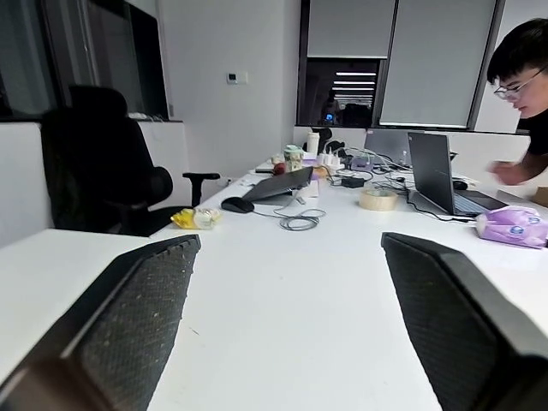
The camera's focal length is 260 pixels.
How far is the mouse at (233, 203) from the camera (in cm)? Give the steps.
Actual size ≈ 9.1 cm
Opposite edges: (222, 202), (253, 207)
Size in the image = √((253 - 222)² + (207 - 202)²) = 31 px
Distance = focal length × actual size / size in the image = 260 × 9.1 / 31 = 76.3 cm
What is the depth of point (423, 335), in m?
0.072
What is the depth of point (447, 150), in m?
0.713
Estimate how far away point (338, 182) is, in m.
1.120
